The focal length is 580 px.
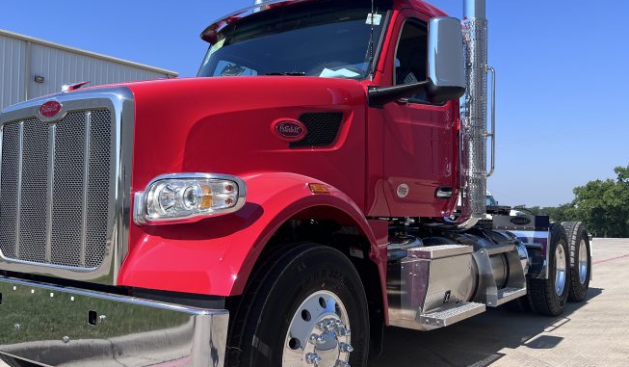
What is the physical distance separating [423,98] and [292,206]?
1915 millimetres

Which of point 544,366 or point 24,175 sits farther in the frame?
point 544,366

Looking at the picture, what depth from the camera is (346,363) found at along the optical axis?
2920mm

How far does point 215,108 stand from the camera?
289 cm

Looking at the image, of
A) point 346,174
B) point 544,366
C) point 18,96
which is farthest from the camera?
point 18,96

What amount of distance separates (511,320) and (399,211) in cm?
314

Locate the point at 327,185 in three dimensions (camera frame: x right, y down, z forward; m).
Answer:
(0.06, 0.01, 2.99)

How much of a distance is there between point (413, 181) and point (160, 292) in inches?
86.0

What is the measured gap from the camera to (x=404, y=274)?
3.77 metres

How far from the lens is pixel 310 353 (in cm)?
275

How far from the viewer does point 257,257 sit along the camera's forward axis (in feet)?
8.20

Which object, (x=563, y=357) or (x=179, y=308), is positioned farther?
(x=563, y=357)

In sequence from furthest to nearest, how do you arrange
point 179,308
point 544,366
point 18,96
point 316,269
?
1. point 18,96
2. point 544,366
3. point 316,269
4. point 179,308

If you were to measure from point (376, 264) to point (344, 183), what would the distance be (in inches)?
20.0

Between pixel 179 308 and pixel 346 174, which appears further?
pixel 346 174

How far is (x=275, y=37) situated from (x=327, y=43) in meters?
0.45

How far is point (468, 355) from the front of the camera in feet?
15.3

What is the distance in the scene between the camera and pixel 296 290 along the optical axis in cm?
266

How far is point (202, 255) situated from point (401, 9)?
2.42m

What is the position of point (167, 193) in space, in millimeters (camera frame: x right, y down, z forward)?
(-631, 41, 2460)

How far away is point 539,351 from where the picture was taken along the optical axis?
484 centimetres

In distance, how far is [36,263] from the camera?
288cm

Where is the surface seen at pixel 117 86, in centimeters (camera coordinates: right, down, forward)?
(-96, -47, 279)
